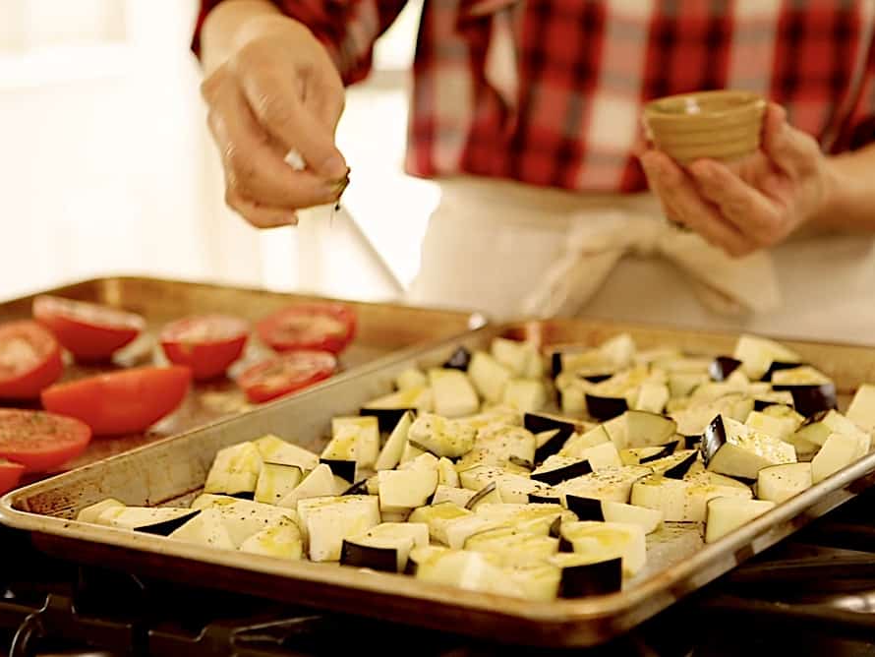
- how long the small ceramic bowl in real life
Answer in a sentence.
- It's about 0.07 metres long.
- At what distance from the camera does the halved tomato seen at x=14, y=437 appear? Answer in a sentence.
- The halved tomato seen at x=14, y=437 sits about 1.28 metres away.
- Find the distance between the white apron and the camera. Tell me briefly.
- Somewhere near 1.64 metres.
